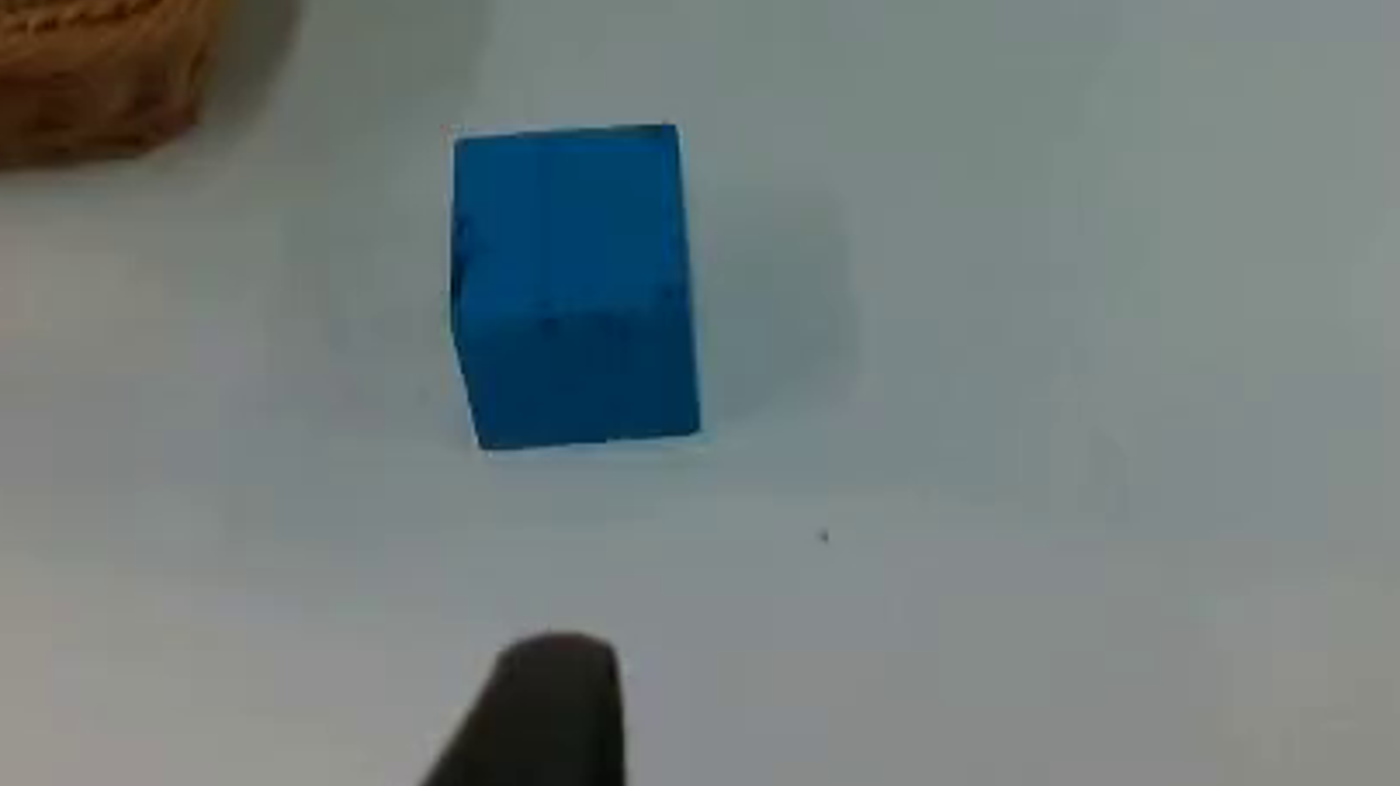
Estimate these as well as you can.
| the blue block span across (cm) | 4.8 |
| the blue block range from camera (cm) | 43.4 |
